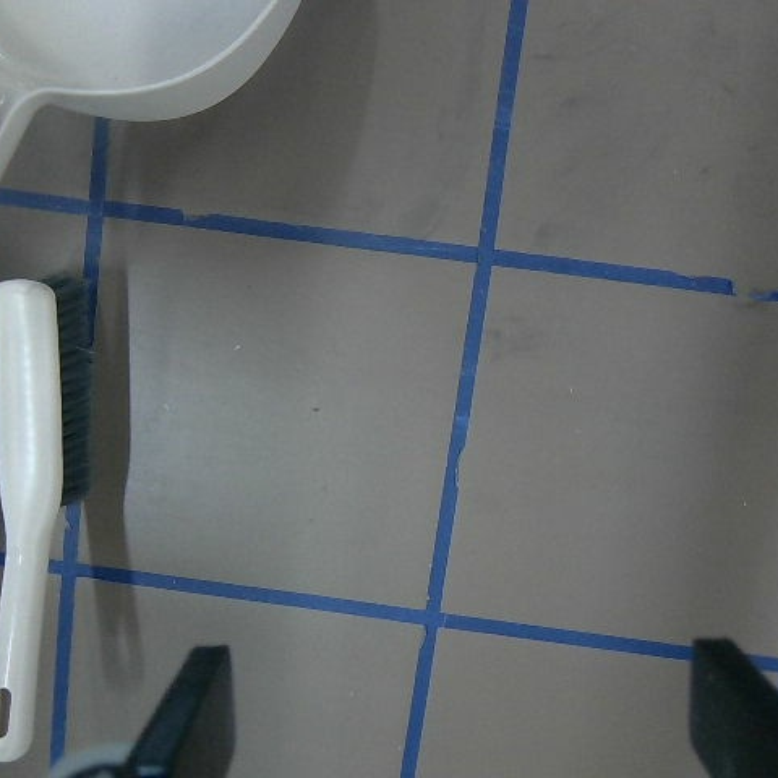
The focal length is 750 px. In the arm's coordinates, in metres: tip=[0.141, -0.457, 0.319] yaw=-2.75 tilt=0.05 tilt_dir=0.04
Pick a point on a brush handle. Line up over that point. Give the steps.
Brush handle: at (23, 312)
Going straight down, the gripper lands at: (447, 441)
Error right in the image ≈ -0.237 m
Error up in the image ≈ 0.086 m
Image right, in the arm's axes = (cos(yaw), sin(yaw)) = (cos(-2.75), sin(-2.75)) = (-0.924, -0.382)
Image up, in the arm's axes = (-sin(yaw), cos(yaw)) = (0.382, -0.924)
Move = error right × image right + error up × image up = -0.237 × (-0.924, -0.382) + 0.086 × (0.382, -0.924) = (0.252, 0.011) m
Goal = tip + move = (0.141, -0.457) + (0.252, 0.011) = (0.393, -0.446) m
Length of the move = √(0.252² + 0.011²) = 0.252 m
Lined up already (within 0.02 m)? 0.252 ≥ 0.02, so no
